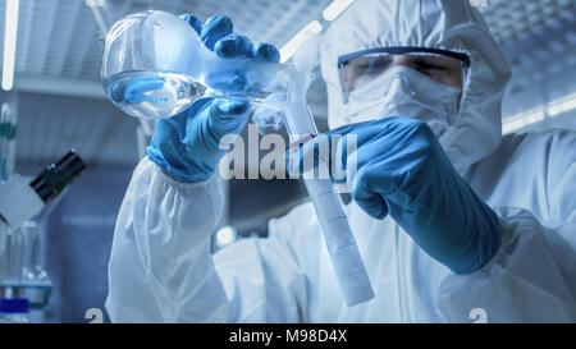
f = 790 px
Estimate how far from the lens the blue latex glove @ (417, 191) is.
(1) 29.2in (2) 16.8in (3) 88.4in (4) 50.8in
(1) 29.2in
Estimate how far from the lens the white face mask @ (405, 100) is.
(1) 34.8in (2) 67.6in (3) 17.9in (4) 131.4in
(1) 34.8in
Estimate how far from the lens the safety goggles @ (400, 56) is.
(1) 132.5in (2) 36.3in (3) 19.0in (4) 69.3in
(2) 36.3in
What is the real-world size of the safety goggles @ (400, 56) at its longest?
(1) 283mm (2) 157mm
(2) 157mm
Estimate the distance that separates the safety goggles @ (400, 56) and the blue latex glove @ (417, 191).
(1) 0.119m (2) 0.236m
(2) 0.236m
